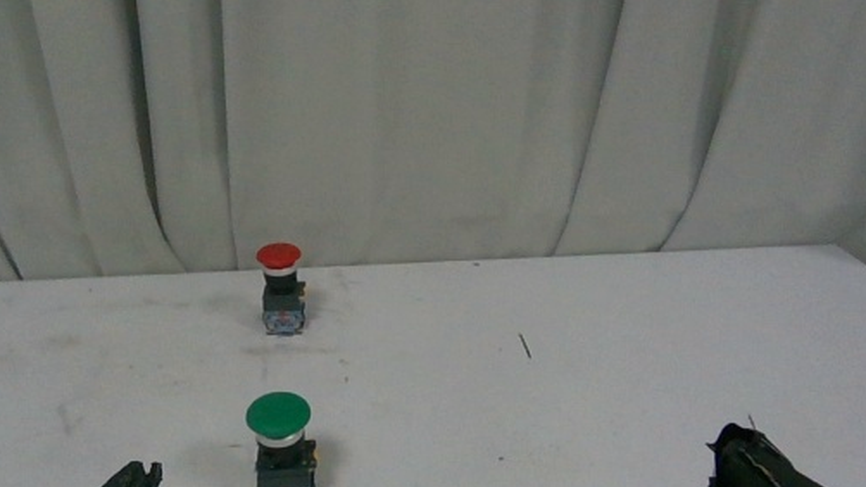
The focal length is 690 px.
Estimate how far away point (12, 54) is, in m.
0.584
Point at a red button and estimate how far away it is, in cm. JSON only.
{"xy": [278, 254], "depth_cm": 58.7}
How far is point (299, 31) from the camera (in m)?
0.579
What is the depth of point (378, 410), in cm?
52.6
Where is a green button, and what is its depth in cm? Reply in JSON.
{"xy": [278, 415], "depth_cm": 41.3}
